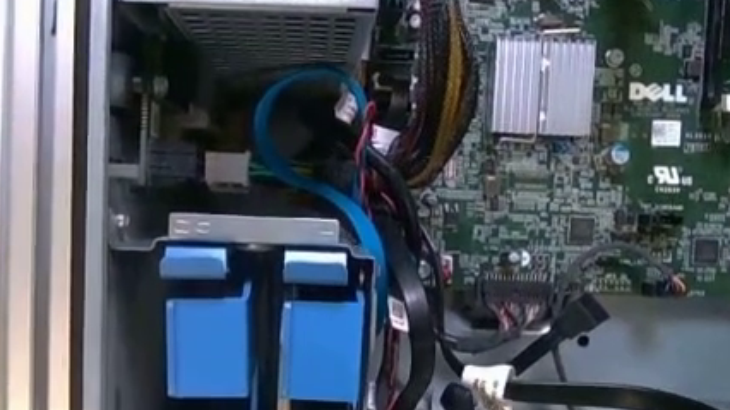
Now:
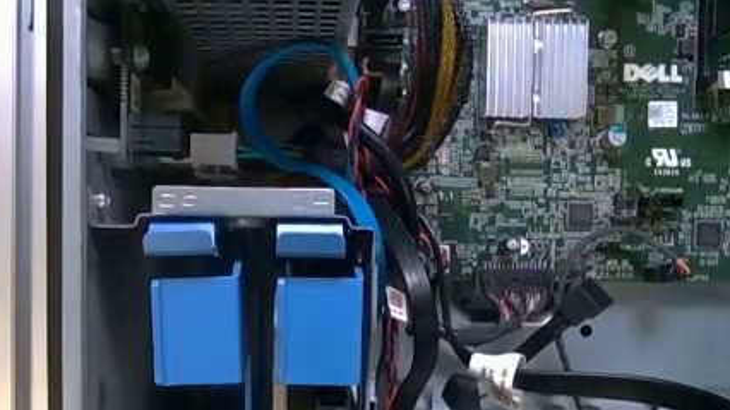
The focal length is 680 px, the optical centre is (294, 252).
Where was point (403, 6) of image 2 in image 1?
[415, 22]
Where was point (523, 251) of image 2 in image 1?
[524, 263]
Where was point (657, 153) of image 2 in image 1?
[659, 171]
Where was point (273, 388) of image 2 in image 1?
[278, 398]
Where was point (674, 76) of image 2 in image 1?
[679, 96]
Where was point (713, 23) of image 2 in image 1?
[720, 45]
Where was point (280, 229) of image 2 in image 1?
[287, 255]
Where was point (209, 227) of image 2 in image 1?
[221, 252]
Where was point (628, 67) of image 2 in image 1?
[633, 86]
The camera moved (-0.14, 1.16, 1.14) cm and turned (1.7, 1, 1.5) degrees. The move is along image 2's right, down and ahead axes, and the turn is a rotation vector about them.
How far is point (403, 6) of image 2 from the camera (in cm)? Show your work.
In image 1: (415, 22)
Lens distortion: small
With the camera's turn undone = (415, 22) rotated by (-1.7, -1, -1.5) degrees = (396, 42)
Disparity in y = 42 − 6 = 36 px
Pixels from centre = 42 − 252 = -210 px
Depth = (focal length × move down − pixels from centre × move ahead) ÷ disparity = (680 × 1.16 − (-210) × 1.14) ÷ 36 = (788.8 − (-239.4)) ÷ 36 = 1028.2 ÷ 36 = 28.6 cm
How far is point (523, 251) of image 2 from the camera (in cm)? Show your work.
In image 1: (524, 263)
Lens distortion: small
With the camera's turn undone = (524, 263) rotated by (-1.7, -1, -1.5) degrees = (511, 277)
Disparity in y = 277 − 251 = 26 px
Pixels from centre = 277 − 252 = 25 px
Depth = (focal length × move down − pixels from centre × move ahead) ÷ disparity = (680 × 1.16 − 25 × 1.14) ÷ 26 = (788.8 − 28.5) ÷ 26 = 760.3 ÷ 26 = 29.2 cm
